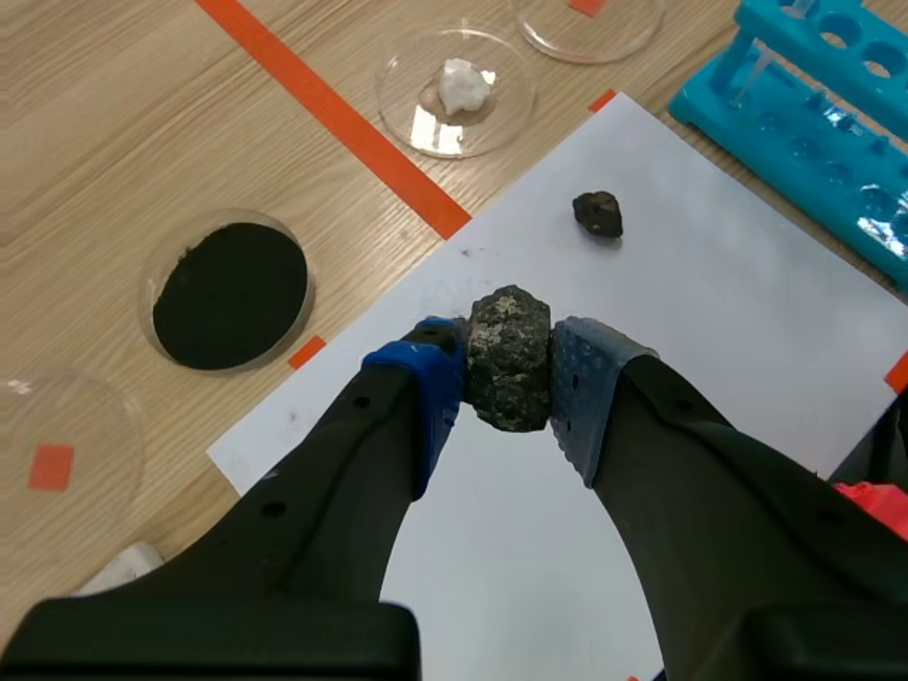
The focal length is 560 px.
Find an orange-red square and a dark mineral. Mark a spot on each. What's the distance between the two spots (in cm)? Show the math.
Orange-red square: pixel (51, 467), depth: about 26.8 cm
Dark mineral: pixel (508, 396), depth: about 14.2 cm
Offset in the image plane: about 21.5 cm
Depth offset = 26.8 - 14.2 = 12.6 cm
Total distance = sqrt(offset in the image plane^2 + depth offset^2) = sqrt(21.5^2 + 12.6^2) = 24.9 cm
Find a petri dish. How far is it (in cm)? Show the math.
Position in the image: (414, 117)
Edge pixels: (380, 112), (528, 71)
Apparent span = sqrt((528 - 380)^2 + (112 - 71)^2) = 154 px
Physical span: about 9.0 cm
Distance from the camera = focal length * physical span / apparent span = 560 * 9.0 / 154 = 32.7 cm
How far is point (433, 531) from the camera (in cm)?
25.3
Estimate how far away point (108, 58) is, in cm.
34.0
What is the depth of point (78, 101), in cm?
33.2
